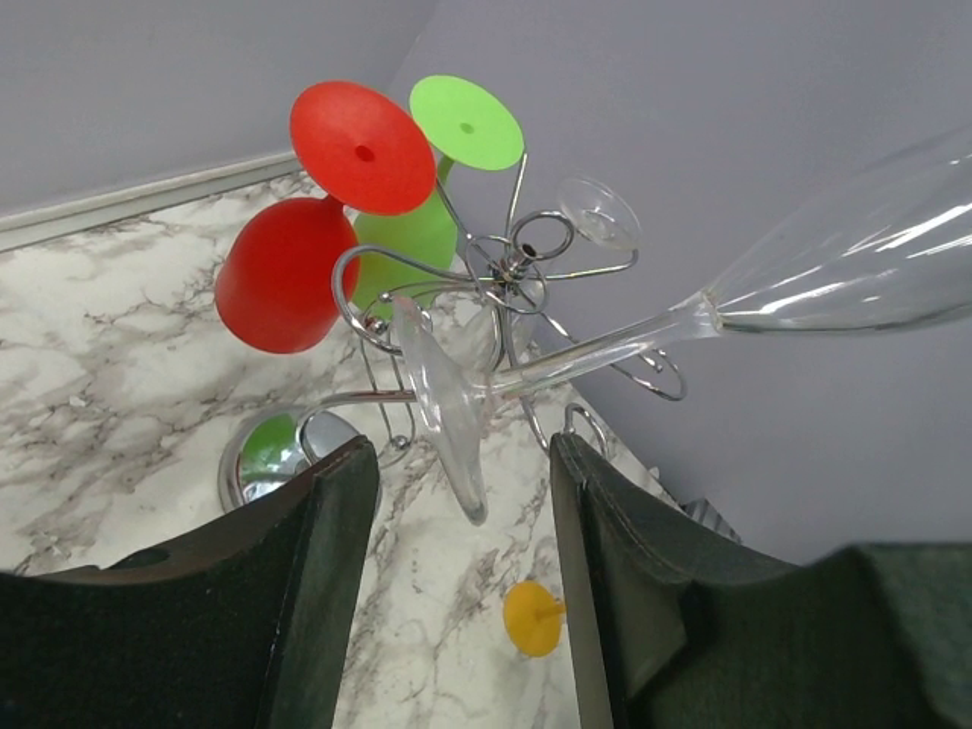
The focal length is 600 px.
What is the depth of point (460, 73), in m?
0.778
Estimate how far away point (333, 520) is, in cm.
10.3
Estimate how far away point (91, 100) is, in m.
0.493
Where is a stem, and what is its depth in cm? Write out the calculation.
Location: (693, 319)
Opposite edges: (488, 383), (714, 312)
Span in the image = sqrt((714 - 488)**2 + (383 - 312)**2) = 237 px
Physical span ~ 6.9 cm
Depth = focal length * physical span / span in the image = 600 * 6.9 / 237 = 17.5 cm
